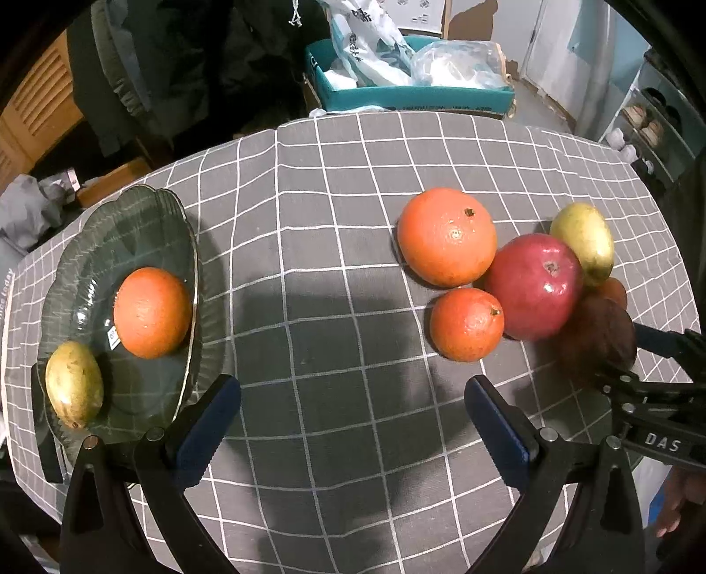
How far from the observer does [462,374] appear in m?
0.161

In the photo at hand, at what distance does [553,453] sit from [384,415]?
4.06 inches

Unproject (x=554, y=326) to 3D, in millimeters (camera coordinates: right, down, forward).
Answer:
(128, 18, 135)

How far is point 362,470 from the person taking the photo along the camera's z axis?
0.128m

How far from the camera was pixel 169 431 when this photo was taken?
0.062 meters

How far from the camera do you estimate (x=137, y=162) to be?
1.545ft

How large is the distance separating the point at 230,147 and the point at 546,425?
0.361 metres

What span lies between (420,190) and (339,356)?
153 millimetres

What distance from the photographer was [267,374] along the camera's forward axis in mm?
148

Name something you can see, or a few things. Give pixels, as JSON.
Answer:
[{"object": "shoe rack", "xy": [653, 123]}, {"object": "dark phone", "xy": [44, 446]}, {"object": "yellow fruit", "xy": [73, 384]}, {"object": "dark glass plate", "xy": [88, 247]}]

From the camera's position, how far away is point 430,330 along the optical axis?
0.514 ft

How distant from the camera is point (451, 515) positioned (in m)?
0.120

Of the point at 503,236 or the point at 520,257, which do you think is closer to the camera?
the point at 520,257

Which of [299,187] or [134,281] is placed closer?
[134,281]

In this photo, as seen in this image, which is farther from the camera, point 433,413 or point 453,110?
point 453,110

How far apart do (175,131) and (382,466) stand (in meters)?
0.548

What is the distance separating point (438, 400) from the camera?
0.152m

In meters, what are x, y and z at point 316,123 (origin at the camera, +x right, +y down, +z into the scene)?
(-0.033, -0.166, 0.218)
